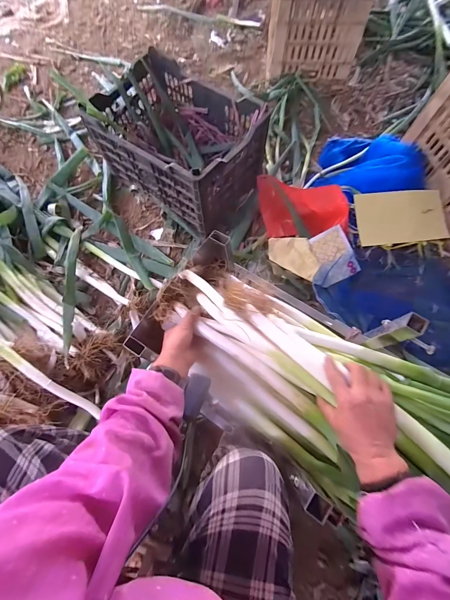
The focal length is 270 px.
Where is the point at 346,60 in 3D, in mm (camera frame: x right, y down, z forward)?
(473, -930, 1052)

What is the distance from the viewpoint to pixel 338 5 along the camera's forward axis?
911mm

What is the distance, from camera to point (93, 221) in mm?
943

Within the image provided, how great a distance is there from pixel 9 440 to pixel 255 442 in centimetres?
49.5

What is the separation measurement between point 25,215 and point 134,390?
828 mm

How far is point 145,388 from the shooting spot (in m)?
0.386

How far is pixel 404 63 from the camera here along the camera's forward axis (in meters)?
1.139

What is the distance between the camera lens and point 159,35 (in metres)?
1.286

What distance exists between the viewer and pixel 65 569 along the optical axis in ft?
0.677

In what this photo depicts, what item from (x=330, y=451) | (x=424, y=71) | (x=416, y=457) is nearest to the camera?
(x=416, y=457)

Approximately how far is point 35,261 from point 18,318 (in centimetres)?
25.8

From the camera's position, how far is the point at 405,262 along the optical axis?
2.815 ft

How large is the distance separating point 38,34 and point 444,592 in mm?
2156

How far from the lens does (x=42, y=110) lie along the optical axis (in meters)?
1.092

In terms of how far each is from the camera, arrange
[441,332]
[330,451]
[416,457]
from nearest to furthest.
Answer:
[416,457], [330,451], [441,332]

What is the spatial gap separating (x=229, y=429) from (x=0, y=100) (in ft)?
5.030

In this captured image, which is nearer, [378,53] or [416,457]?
[416,457]

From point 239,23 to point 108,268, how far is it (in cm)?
132.5

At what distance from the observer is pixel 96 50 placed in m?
1.278

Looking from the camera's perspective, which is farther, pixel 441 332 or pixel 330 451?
pixel 441 332

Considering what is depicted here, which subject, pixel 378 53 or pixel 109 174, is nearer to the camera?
pixel 109 174

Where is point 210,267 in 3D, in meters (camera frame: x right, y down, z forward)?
(-0.033, -0.072, 0.607)

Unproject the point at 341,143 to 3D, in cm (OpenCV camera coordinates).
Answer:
(43.5, -58.7, 101.5)
